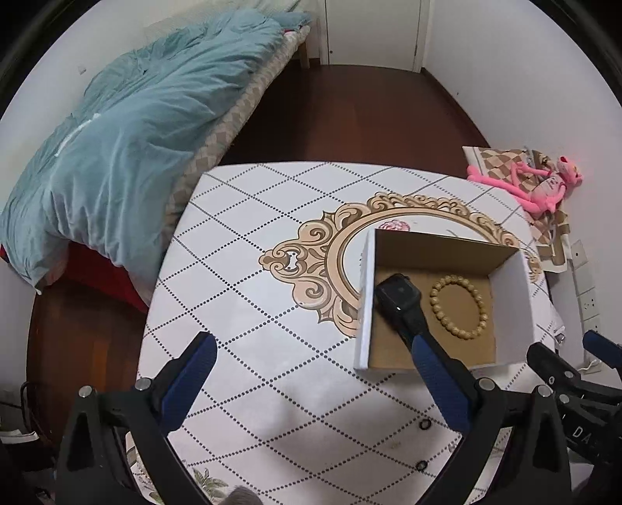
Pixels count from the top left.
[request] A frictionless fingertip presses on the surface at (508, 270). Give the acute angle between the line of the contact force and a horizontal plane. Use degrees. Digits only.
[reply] 1
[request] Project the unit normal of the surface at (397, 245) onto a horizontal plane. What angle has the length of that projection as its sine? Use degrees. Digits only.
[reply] 87
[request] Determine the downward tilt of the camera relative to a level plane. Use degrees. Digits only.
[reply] 62
